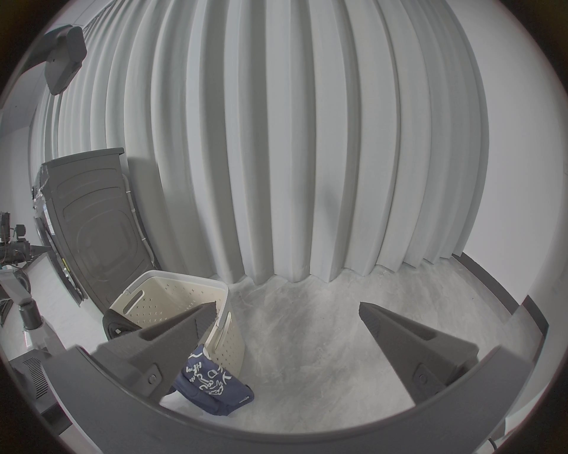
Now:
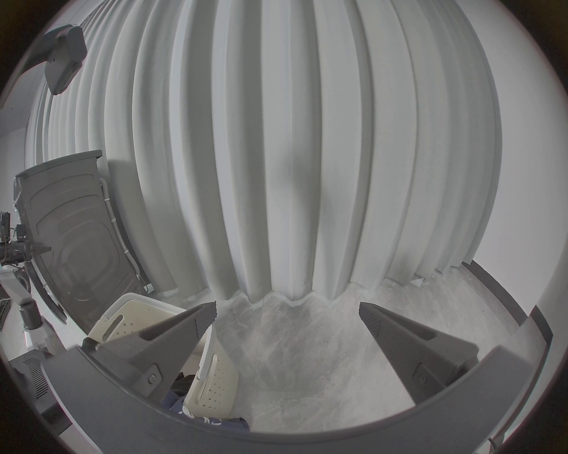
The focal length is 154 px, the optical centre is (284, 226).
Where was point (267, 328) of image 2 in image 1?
[270, 306]
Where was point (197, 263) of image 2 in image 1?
[207, 251]
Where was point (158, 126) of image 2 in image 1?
[177, 130]
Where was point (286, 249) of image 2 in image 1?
[287, 236]
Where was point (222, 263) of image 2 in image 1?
[231, 250]
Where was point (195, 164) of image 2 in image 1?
[211, 163]
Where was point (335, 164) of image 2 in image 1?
[327, 164]
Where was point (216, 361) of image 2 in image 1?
[230, 319]
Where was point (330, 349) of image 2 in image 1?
[325, 324]
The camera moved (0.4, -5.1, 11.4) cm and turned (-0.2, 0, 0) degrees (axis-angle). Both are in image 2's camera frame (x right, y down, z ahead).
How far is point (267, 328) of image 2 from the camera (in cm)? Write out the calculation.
Same point in image 1: (270, 306)
Lens distortion: too large to triangulate
Depth ~ 61.4 cm
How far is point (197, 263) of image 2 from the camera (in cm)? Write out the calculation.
Same point in image 1: (207, 251)
Lens distortion: too large to triangulate
Depth ~ 73.6 cm
